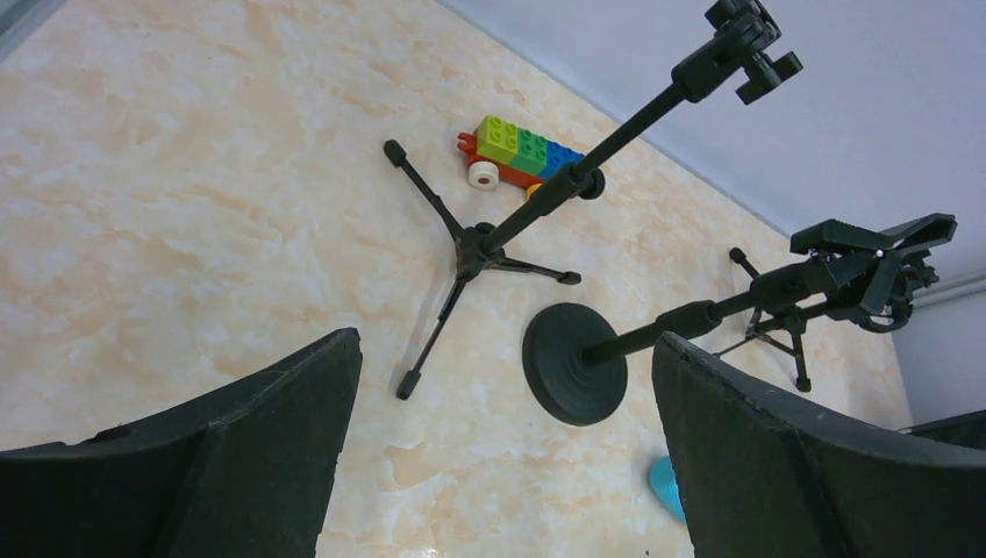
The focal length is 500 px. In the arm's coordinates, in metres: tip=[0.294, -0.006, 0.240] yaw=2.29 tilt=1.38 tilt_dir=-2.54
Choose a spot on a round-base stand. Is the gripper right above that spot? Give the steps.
Round-base stand: pixel (580, 390)
Going straight down, the gripper lands at: (320, 449)
Gap right in the image: about 0.203 m
Gap up in the image: about 0.064 m
Image right, in the arm's axes = (cos(yaw), sin(yaw)) = (cos(2.29), sin(2.29)) = (-0.659, 0.752)
Image up, in the arm's axes = (-sin(yaw), cos(yaw)) = (-0.752, -0.659)
Move = gap right * image right + gap up * image up = 0.203 * (-0.659, 0.752) + 0.064 * (-0.752, -0.659) = (-0.182, 0.110) m
New position = tip + move = (0.294, -0.006) + (-0.182, 0.110) = (0.112, 0.104) m
Distance to move = sqrt((-0.182)^2 + 0.110^2) = 0.213 m
Lined up (within 0.02 m)? 0.213 >= 0.02, so no
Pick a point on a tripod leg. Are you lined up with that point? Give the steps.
Tripod leg: pixel (412, 377)
Going straight down, the gripper lands at: (320, 449)
Gap right in the image: about 0.052 m
Gap up in the image: about 0.052 m
Image right, in the arm's axes = (cos(yaw), sin(yaw)) = (cos(2.29), sin(2.29)) = (-0.659, 0.752)
Image up, in the arm's axes = (-sin(yaw), cos(yaw)) = (-0.752, -0.659)
Move = gap right * image right + gap up * image up = 0.052 * (-0.659, 0.752) + 0.052 * (-0.752, -0.659) = (-0.073, 0.005) m
New position = tip + move = (0.294, -0.006) + (-0.073, 0.005) = (0.221, -0.001) m
Distance to move = sqrt((-0.073)^2 + 0.005^2) = 0.073 m
Lined up (within 0.02 m)? 0.073 >= 0.02, so no
